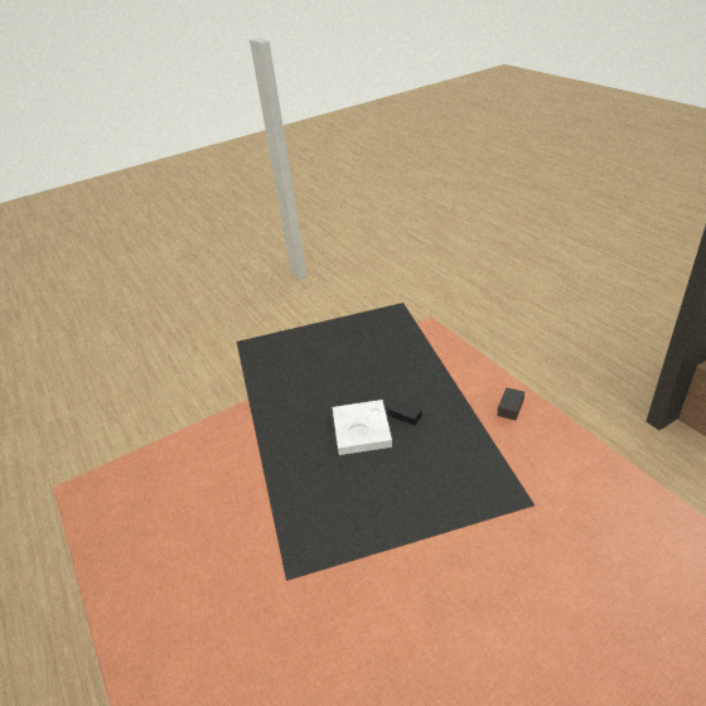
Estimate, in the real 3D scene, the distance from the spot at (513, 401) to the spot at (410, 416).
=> 20.0 centimeters.
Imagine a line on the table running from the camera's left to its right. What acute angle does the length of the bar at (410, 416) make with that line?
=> 34 degrees.
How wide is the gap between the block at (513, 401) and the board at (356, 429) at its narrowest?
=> 21.2 centimeters.
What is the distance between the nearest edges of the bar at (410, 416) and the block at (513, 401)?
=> 14.4 centimeters.
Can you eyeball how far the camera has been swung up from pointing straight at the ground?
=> 52 degrees.
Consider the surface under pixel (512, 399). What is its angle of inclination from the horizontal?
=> 1 degree.
